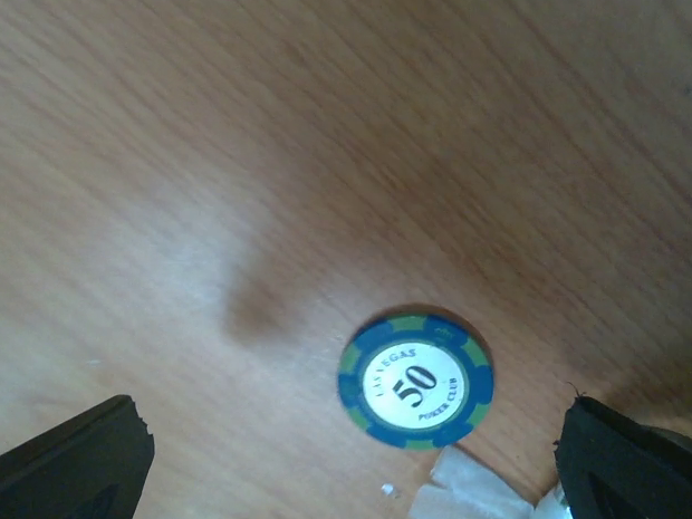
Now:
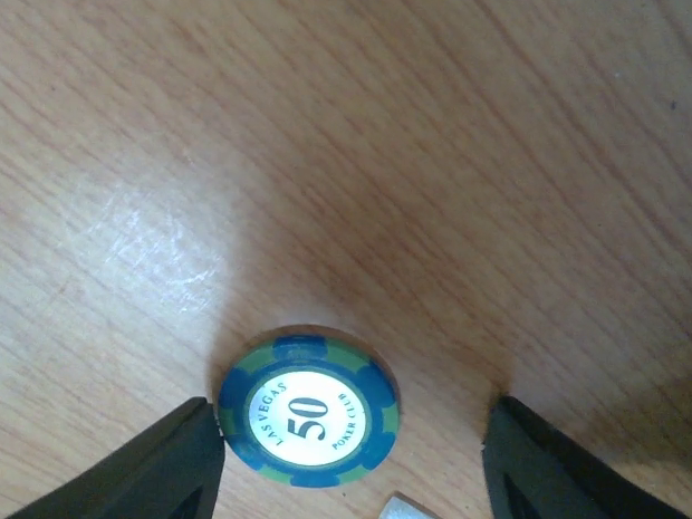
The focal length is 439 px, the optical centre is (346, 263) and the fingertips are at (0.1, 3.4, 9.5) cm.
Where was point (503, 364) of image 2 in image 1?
[548, 319]
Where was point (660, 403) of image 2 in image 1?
out of view
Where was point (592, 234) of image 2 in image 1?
[622, 201]
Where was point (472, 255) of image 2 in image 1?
[519, 220]
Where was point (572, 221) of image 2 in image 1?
[604, 190]
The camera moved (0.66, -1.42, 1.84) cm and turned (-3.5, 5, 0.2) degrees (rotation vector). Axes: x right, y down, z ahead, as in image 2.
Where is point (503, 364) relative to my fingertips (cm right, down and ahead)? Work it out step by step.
Match in image 1: (548, 319)
Lens distortion: small
Without the rotation = (548, 319) rotated by (3.5, -5, -0.2) degrees = (502, 290)
Shift in y = 290 − 364 = -74 px
Pixels from centre = 290 − 263 = 27 px
Depth = (focal length × move down − pixels from centre × move ahead) / shift = (439 × (-1.42) − 27 × 1.84) / (-74) = (-623.38 − 49.68) / (-74) = -673.06 / (-74) = 9.1 cm
Right of the camera = (x − centre x) × depth / focal length = (503 − 346) × 9.1 / 439 = 3.3 cm
Down from the camera = (y − centre y) × depth / focal length = (364 − 263) × 9.1 / 439 = 2.1 cm
Offset = (right, down, depth) − fingertips = (3.3, 2.1, 9.1) − (0.1, 3.4, 9.5) = (3.2, -1.3, -0.4) cm
If I closed now, would that point be between the fingertips? maybe
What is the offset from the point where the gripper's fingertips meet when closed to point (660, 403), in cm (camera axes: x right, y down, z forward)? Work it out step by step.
Match in image 1: out of view, so can't triangulate
Depth ≈ 9.2 cm
Right of the camera = (x − centre x) × depth / focal length = (660 − 346) × 9.2 / 439 = 6.6 cm
Down from the camera = (y − centre y) × depth / focal length = (403 − 263) × 9.2 / 439 = 2.9 cm
Offset = (right, down, depth) − fingertips = (6.6, 2.9, 9.2) − (0.1, 3.4, 9.5) = (6.5, -0.5, -0.3) cm
If I closed now, would that point be between the fingertips? no
